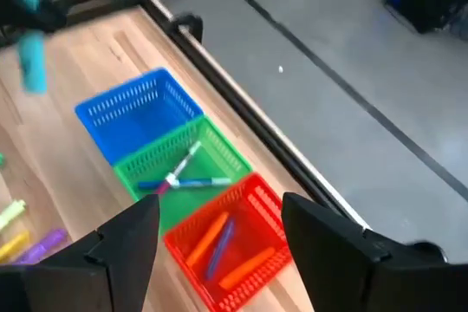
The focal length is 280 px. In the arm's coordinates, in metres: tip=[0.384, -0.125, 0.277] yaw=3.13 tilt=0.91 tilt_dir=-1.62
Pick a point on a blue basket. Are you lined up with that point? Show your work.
Blue basket: at (127, 116)
Going straight down, the gripper lands at: (195, 284)
Offset right in the picture ≈ -0.110 m
Offset up in the picture ≈ 0.254 m
Picture right, in the arm's axes = (cos(yaw), sin(yaw)) = (cos(3.13), sin(3.13)) = (-1.000, 0.012)
Picture up, in the arm's axes = (-sin(yaw), cos(yaw)) = (-0.012, -1.000)
Move = offset right × picture right + offset up × picture up = -0.110 × (-1.000, 0.012) + 0.254 × (-0.012, -1.000) = (0.107, -0.255) m
Target = tip + move = (0.384, -0.125) + (0.107, -0.255) = (0.491, -0.380) m
Distance to move = √(0.107² + (-0.255)²) = 0.277 m
Lined up (within 0.02 m)? 0.277 ≥ 0.02, so no
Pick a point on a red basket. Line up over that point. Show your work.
Red basket: at (250, 202)
Going straight down, the gripper lands at: (195, 284)
Offset right in the picture ≈ 0.081 m
Offset up in the picture ≈ 0.115 m
Picture right, in the arm's axes = (cos(yaw), sin(yaw)) = (cos(3.13), sin(3.13)) = (-1.000, 0.012)
Picture up, in the arm's axes = (-sin(yaw), cos(yaw)) = (-0.012, -1.000)
Move = offset right × picture right + offset up × picture up = 0.081 × (-1.000, 0.012) + 0.115 × (-0.012, -1.000) = (-0.082, -0.114) m
Target = tip + move = (0.384, -0.125) + (-0.082, -0.114) = (0.302, -0.239) m
Distance to move = √((-0.082)² + (-0.114)²) = 0.140 m
Lined up to begin with (within 0.02 m)? 0.140 ≥ 0.02, so no
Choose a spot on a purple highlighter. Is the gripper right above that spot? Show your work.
Purple highlighter: at (56, 237)
Going straight down, the gripper lands at: (195, 284)
Offset right in the picture ≈ -0.175 m
Offset up in the picture ≈ 0.057 m
Picture right, in the arm's axes = (cos(yaw), sin(yaw)) = (cos(3.13), sin(3.13)) = (-1.000, 0.012)
Picture up, in the arm's axes = (-sin(yaw), cos(yaw)) = (-0.012, -1.000)
Move = offset right × picture right + offset up × picture up = -0.175 × (-1.000, 0.012) + 0.057 × (-0.012, -1.000) = (0.174, -0.059) m
Target = tip + move = (0.384, -0.125) + (0.174, -0.059) = (0.558, -0.184) m
Distance to move = √(0.174² + (-0.059)²) = 0.184 m
Lined up (within 0.02 m)? 0.184 ≥ 0.02, so no
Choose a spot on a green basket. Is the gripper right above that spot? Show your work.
Green basket: at (218, 161)
Going straight down, the gripper lands at: (195, 284)
Offset right in the picture ≈ 0.036 m
Offset up in the picture ≈ 0.176 m
Picture right, in the arm's axes = (cos(yaw), sin(yaw)) = (cos(3.13), sin(3.13)) = (-1.000, 0.012)
Picture up, in the arm's axes = (-sin(yaw), cos(yaw)) = (-0.012, -1.000)
Move = offset right × picture right + offset up × picture up = 0.036 × (-1.000, 0.012) + 0.176 × (-0.012, -1.000) = (-0.038, -0.176) m
Target = tip + move = (0.384, -0.125) + (-0.038, -0.176) = (0.346, -0.301) m
Distance to move = √((-0.038)² + (-0.176)²) = 0.180 m
Lined up (within 0.02 m)? 0.180 ≥ 0.02, so no
